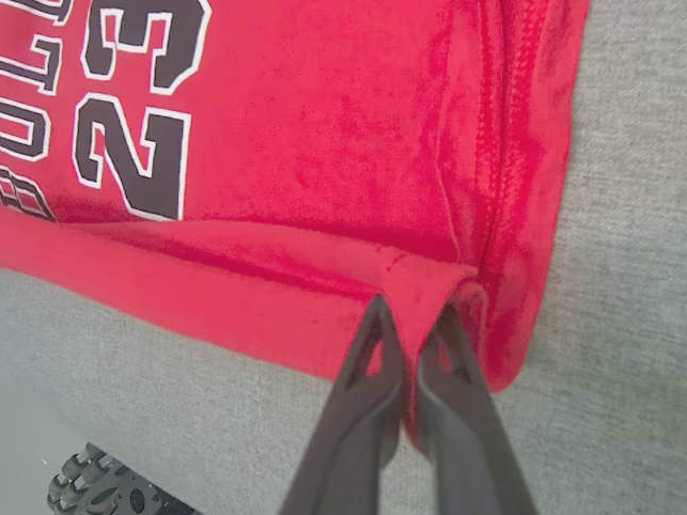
Query: Guess how far the point at (598,341) is from the lens. In cm, please. Just the number.
Result: 12.6
Query: How far into the scene is the point at (314,64), counting from the camera? In cm, please. Just the number.
Result: 16.7
Query: What distance separates the point at (610,181) from the camera? In cm, please. Just the number.
Result: 12.2
Query: Which of the two, the point at (291,203) or the point at (654,104), is further from the camera?
Result: point at (291,203)
Query: Does the point at (84,114) lie farther from the camera than the point at (230,250)?
Result: Yes.
